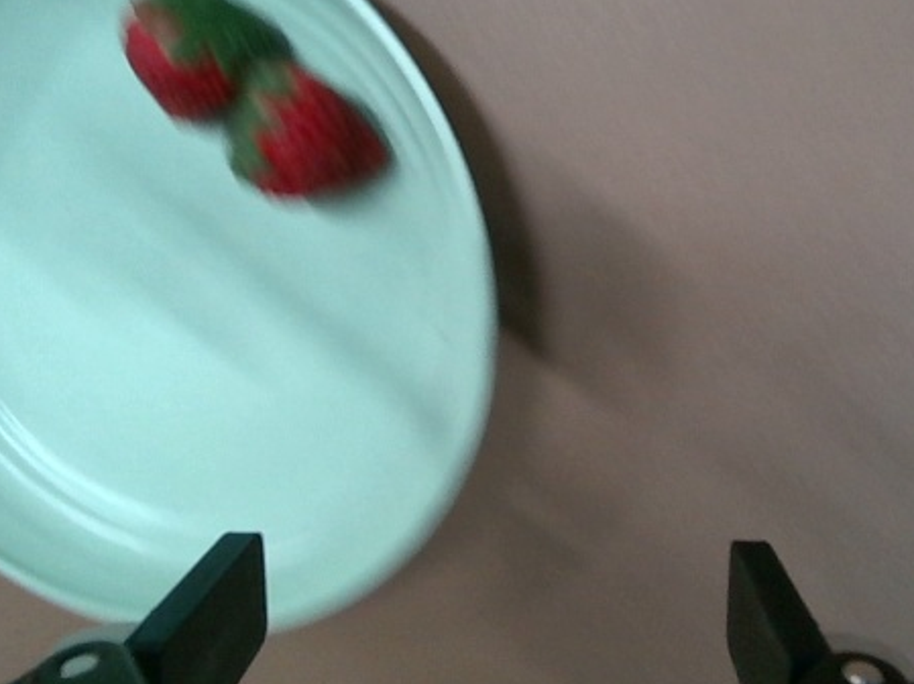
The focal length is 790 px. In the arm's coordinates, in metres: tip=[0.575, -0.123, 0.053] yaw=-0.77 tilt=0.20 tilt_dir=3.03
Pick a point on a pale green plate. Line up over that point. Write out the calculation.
Pale green plate: pixel (135, 400)
Going straight down, the gripper lands at: (542, 467)
Gap right in the image ≈ -0.121 m
Gap up in the image ≈ 0.016 m
Image right, in the arm's axes = (cos(yaw), sin(yaw)) = (cos(-0.77), sin(-0.77)) = (0.718, -0.696)
Image up, in the arm's axes = (-sin(yaw), cos(yaw)) = (0.696, 0.718)
Move = gap right × image right + gap up × image up = -0.121 × (0.718, -0.696) + 0.016 × (0.696, 0.718) = (-0.076, 0.096) m
New position = tip + move = (0.575, -0.123) + (-0.076, 0.096) = (0.499, -0.027) m
Distance to move = √((-0.076)² + 0.096²) = 0.122 m
Lined up before the move (within 0.02 m)? 0.122 ≥ 0.02, so no
